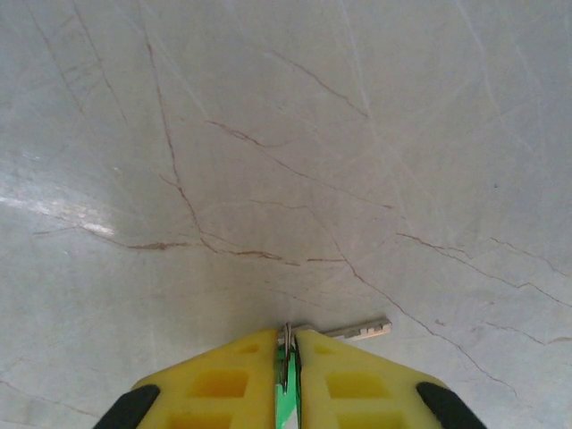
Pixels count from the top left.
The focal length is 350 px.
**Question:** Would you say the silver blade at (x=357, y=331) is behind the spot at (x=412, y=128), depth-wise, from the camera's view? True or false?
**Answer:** true

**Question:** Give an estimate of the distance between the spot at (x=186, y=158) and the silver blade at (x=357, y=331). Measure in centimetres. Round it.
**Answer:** About 7 centimetres.

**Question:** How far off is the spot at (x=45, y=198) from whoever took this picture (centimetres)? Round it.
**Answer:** About 7 centimetres from the camera.

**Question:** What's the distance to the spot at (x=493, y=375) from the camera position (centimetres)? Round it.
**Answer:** About 13 centimetres from the camera.

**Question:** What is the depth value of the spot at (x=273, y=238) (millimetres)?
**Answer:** 84 millimetres, roughly.

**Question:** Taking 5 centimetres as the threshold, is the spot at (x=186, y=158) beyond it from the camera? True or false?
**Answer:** true

